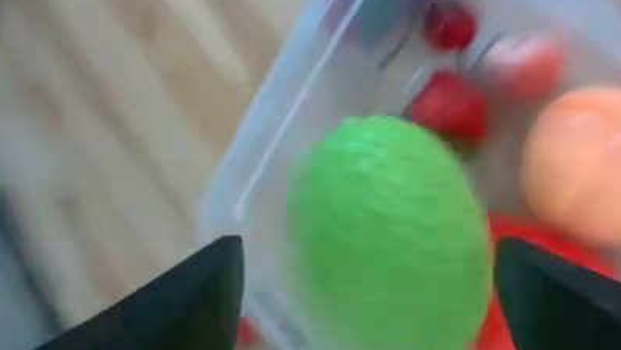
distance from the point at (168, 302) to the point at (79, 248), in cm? 37.1 centimetres
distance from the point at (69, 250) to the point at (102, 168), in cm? 8.4 centimetres
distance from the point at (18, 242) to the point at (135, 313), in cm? 46.0 centimetres
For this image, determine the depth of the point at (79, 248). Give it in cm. 40.7 centimetres
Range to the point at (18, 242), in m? 0.464 metres
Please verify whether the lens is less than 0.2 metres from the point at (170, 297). yes
